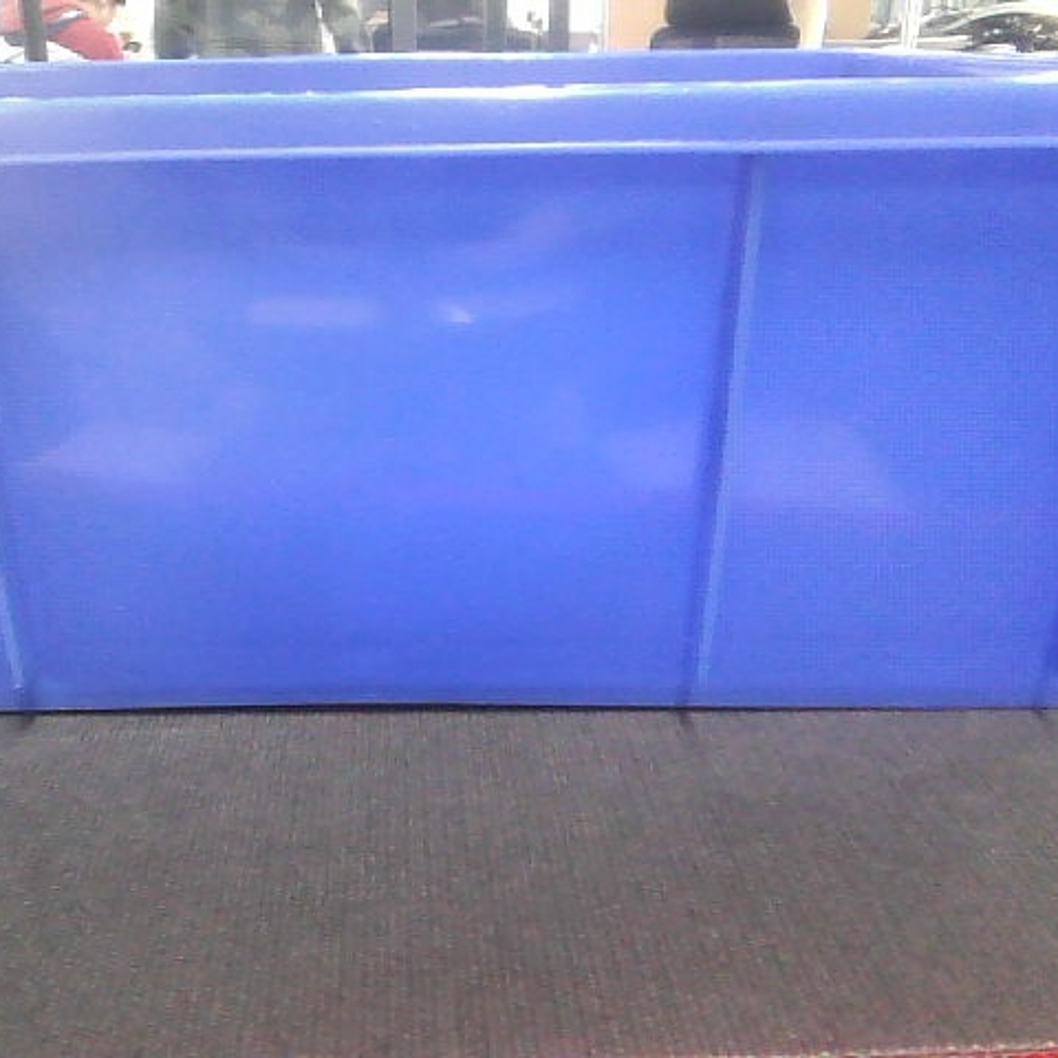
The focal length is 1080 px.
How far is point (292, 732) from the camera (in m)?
0.317
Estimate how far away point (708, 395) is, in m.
0.277
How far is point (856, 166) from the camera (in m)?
0.256
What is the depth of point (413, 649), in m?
0.310
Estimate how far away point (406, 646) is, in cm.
31.0
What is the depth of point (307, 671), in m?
0.317
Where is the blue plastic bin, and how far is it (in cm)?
(580, 380), 27.4 cm
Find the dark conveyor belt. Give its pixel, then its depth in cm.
(65, 878), 26.3 cm
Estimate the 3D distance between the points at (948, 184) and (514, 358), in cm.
11.0
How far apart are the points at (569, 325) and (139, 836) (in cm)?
16.9
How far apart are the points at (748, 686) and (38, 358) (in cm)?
21.6
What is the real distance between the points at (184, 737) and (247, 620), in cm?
4.2
